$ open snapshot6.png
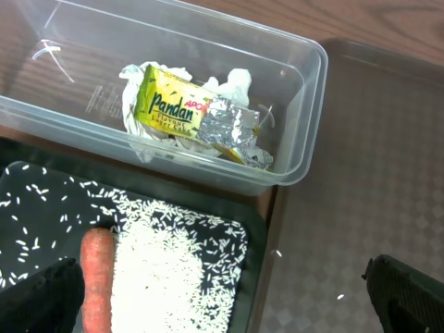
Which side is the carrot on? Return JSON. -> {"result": "left"}
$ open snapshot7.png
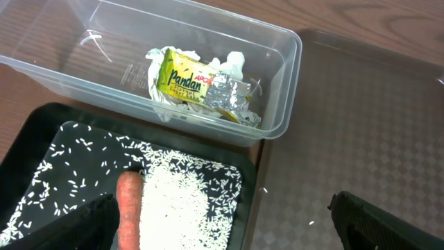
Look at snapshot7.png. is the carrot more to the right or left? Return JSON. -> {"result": "left"}
